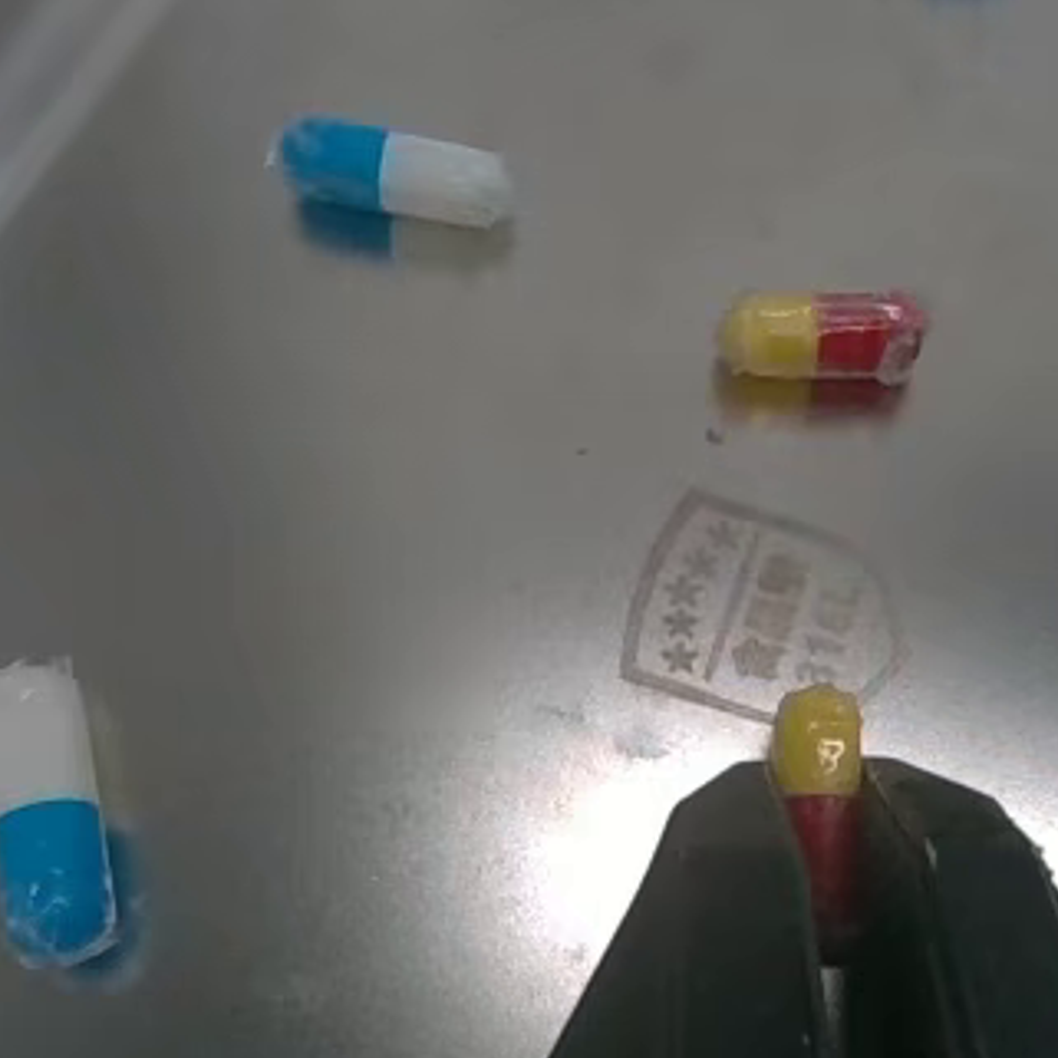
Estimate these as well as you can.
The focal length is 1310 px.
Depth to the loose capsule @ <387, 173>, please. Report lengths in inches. It's about 5.0 in away.
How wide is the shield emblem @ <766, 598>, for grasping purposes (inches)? I'd estimate 0.9 in.
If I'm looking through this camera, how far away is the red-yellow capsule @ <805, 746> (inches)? That's 4.1 in.
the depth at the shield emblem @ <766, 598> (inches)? That's 4.6 in.
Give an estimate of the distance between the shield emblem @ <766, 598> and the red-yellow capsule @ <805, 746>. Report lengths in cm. It comes to 1.8 cm.
